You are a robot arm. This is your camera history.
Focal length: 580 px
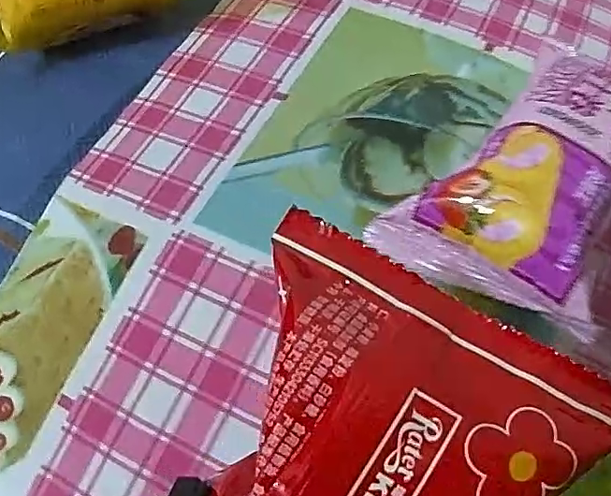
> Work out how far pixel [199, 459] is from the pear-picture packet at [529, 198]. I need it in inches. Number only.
4.3
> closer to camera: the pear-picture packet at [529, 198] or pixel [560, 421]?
pixel [560, 421]
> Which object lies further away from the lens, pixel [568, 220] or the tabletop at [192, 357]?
tabletop at [192, 357]
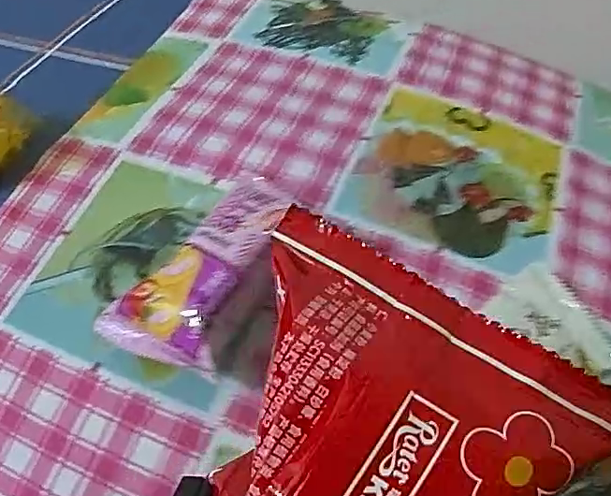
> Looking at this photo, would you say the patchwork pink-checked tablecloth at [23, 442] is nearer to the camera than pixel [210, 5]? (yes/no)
Yes.
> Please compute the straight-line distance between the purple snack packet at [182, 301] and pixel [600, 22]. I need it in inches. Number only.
14.2
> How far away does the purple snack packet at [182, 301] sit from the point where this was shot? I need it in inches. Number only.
8.7
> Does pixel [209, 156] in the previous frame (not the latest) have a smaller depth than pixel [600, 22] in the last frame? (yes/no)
Yes.
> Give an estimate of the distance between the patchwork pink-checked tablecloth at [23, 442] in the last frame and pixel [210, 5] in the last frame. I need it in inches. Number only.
13.5
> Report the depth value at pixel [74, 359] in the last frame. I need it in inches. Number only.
9.5
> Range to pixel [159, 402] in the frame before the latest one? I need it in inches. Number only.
5.9
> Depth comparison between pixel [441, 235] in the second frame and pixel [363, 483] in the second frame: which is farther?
pixel [441, 235] in the second frame
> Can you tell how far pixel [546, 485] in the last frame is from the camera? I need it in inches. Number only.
3.2
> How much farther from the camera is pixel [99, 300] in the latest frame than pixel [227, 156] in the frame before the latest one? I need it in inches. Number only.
2.8
